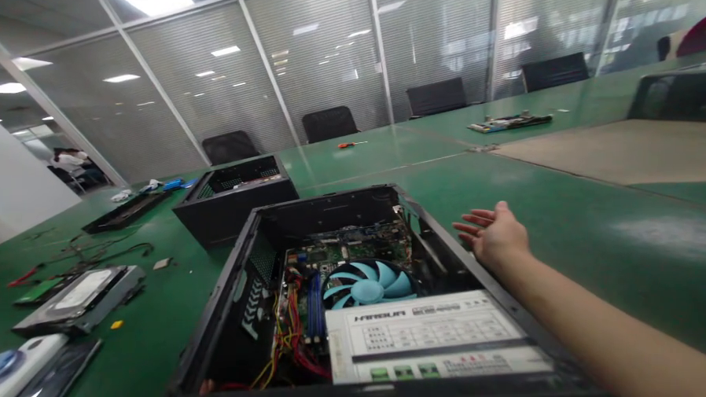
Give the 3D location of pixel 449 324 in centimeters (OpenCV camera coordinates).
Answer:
(6.7, 12.2, 20.2)

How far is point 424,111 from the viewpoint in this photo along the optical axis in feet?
7.214

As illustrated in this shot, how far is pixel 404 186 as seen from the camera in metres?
0.768

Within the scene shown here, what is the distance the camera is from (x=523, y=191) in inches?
25.24

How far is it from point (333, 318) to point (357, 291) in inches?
4.19

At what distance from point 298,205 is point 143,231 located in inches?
27.75

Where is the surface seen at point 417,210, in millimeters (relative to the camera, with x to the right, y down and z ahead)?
(85, 21, 368)

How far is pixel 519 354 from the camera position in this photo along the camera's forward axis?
182 millimetres

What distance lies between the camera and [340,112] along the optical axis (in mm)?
2407

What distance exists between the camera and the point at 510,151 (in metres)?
0.891

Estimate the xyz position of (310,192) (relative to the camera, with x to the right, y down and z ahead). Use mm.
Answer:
(-155, -28, 858)

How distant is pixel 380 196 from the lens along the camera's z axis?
0.473 meters

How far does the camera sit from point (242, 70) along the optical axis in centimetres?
681.1

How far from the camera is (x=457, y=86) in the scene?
2255 mm
